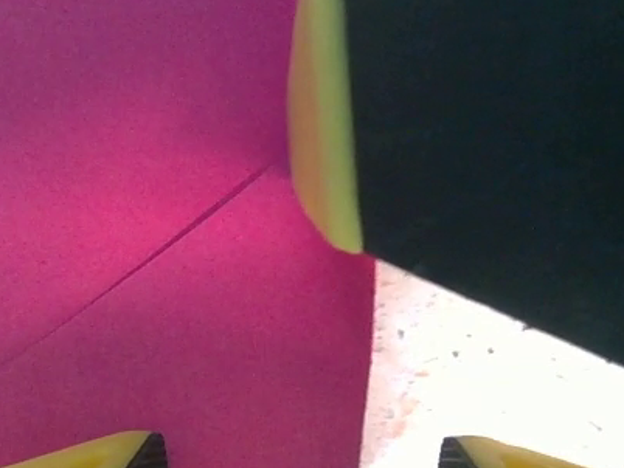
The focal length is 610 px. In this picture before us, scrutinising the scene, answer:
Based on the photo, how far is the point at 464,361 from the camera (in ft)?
0.436

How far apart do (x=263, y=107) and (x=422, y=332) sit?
59 mm

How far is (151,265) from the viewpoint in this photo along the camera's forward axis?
11.6 centimetres

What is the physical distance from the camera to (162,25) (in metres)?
0.121

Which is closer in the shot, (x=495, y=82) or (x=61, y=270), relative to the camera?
(x=495, y=82)

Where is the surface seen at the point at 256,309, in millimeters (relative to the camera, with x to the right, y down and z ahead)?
(-11, 15, 121)

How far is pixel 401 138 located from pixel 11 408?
0.091 m

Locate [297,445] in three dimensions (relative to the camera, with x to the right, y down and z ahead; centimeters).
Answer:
(-0.3, 4.3, 12.1)

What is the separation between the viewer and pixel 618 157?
0.043 m

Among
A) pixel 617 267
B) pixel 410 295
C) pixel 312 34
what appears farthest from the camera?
pixel 410 295

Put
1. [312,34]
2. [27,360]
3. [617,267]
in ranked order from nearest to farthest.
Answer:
1. [617,267]
2. [312,34]
3. [27,360]

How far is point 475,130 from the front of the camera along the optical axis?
0.051 metres

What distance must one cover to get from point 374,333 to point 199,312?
37 mm

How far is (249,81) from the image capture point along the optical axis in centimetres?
12.5

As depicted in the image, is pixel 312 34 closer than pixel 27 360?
Yes

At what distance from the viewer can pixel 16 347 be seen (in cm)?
10.9

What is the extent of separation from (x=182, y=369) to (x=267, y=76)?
6.2 centimetres

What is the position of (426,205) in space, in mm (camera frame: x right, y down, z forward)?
(10, -3, 55)

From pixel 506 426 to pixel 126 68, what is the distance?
11.1cm

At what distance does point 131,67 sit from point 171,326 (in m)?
0.052

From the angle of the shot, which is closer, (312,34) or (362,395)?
(312,34)

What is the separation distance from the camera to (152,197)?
0.387ft

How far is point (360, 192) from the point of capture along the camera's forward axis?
2.42 inches
